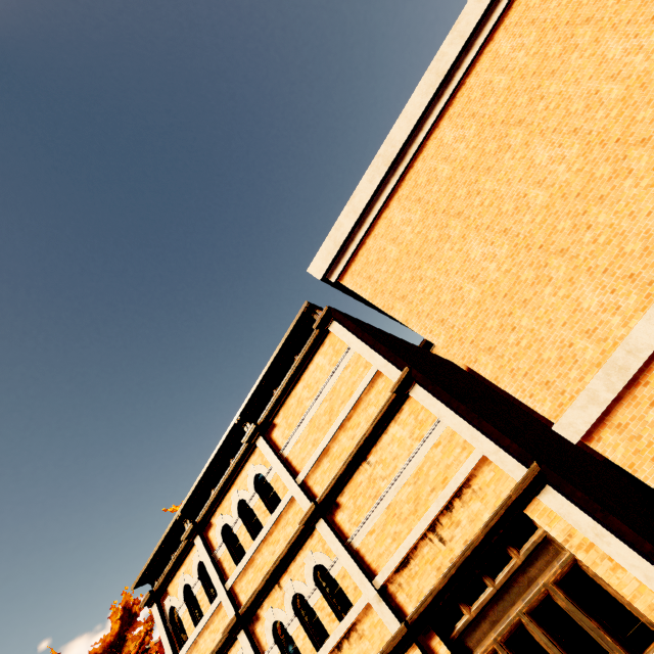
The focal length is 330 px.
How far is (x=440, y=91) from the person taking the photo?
27.9 feet

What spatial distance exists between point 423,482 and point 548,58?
31.7ft

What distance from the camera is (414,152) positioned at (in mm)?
8602

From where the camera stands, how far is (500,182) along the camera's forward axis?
7285 mm

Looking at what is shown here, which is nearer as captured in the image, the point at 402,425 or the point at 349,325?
the point at 402,425

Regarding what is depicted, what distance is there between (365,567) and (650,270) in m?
7.99

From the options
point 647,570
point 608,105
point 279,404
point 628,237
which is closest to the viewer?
point 647,570

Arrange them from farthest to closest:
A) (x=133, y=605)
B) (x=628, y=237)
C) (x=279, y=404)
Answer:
(x=133, y=605), (x=279, y=404), (x=628, y=237)

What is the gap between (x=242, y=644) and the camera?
27.6 feet

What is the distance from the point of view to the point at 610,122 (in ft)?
20.8

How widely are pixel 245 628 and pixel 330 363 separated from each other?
23.8 ft

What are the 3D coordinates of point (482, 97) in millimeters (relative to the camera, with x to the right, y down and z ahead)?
(3777, -5560, 7926)

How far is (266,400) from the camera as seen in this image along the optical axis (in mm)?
9828

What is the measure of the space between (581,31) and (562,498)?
30.8ft

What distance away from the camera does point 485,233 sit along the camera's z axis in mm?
7238

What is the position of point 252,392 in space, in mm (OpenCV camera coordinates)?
(-2193, 1951, 9680)

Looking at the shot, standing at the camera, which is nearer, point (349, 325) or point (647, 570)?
point (647, 570)

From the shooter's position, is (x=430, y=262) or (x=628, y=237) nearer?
(x=628, y=237)

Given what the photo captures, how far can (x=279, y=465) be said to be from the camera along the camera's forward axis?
8.89m

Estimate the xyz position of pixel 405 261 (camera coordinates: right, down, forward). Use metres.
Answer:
(1.96, -1.66, 8.22)

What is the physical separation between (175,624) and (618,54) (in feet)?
60.8

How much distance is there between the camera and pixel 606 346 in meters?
5.69

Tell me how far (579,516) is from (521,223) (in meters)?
5.48
